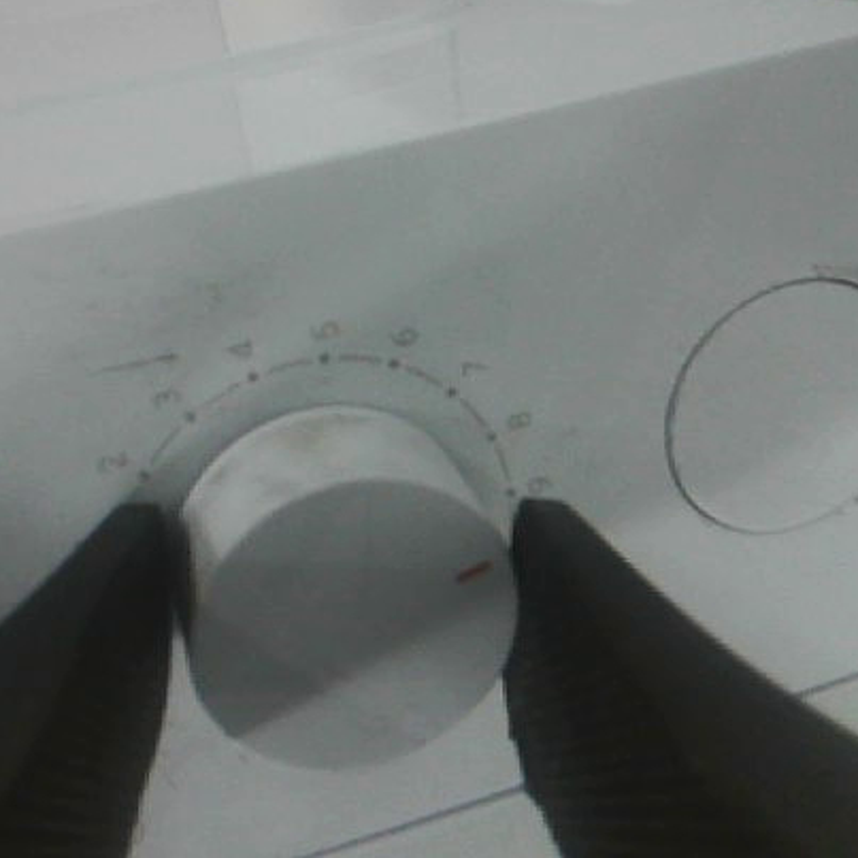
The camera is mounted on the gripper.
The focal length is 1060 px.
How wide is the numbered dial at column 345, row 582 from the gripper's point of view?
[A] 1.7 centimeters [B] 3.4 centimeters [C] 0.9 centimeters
[B]
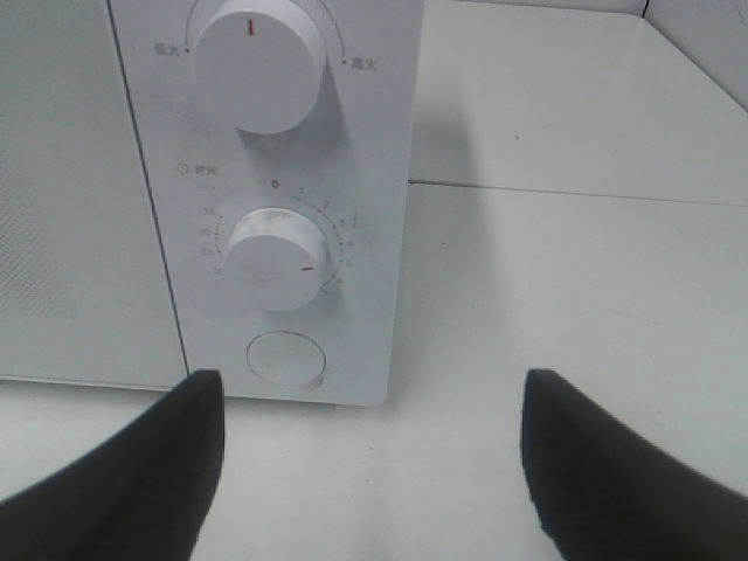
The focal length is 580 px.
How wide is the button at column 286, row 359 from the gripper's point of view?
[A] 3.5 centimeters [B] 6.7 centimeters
[A]
